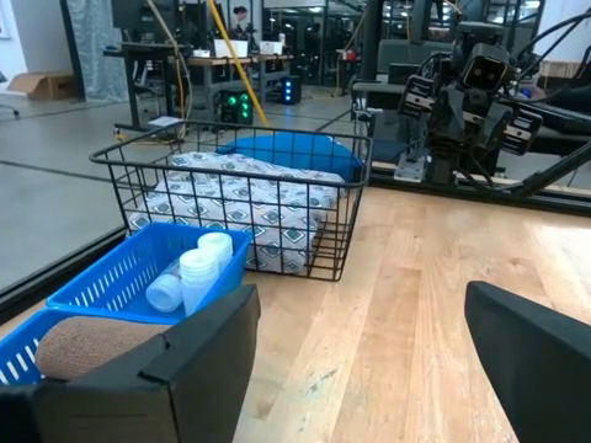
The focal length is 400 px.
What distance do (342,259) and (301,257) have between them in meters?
0.058

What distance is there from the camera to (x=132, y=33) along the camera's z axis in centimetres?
366.3

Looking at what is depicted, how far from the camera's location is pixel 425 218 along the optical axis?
609 mm

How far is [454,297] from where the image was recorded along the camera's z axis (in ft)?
1.356

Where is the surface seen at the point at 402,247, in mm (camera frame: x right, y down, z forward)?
(141, 35, 516)

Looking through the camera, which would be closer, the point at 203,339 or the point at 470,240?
the point at 203,339

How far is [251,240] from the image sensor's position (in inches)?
16.80

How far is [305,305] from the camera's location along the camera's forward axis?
40.0 centimetres

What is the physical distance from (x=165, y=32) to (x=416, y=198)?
3.609 m

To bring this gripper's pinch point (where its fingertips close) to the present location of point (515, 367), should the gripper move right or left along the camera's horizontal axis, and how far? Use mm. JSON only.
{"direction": "right", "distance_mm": 28}

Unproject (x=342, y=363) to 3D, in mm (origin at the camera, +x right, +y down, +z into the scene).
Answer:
(40, 118, 327)

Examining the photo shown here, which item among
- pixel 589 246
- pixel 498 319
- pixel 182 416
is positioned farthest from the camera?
pixel 589 246

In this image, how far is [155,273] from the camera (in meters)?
0.413

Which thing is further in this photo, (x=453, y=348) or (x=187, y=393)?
(x=453, y=348)

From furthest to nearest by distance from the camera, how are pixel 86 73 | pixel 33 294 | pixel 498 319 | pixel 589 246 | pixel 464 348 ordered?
1. pixel 86 73
2. pixel 589 246
3. pixel 33 294
4. pixel 464 348
5. pixel 498 319

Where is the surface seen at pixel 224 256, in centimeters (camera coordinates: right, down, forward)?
(-6.4, 3.2, 37.3)

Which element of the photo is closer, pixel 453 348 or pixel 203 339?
pixel 203 339

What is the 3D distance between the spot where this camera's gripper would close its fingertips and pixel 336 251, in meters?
0.365

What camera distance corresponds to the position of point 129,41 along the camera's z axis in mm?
3666

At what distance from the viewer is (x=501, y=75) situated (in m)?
0.489

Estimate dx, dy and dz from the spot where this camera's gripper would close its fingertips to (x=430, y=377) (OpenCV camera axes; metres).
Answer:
(0.090, 0.106, 0.204)

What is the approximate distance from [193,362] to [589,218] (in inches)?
29.74

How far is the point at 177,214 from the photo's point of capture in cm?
44.3

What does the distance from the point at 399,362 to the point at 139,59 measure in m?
4.021

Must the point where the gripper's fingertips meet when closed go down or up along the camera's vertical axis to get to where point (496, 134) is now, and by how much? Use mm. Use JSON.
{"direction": "up", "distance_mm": 133}

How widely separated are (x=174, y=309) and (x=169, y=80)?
3.864 metres

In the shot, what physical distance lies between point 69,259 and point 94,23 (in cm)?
521.6
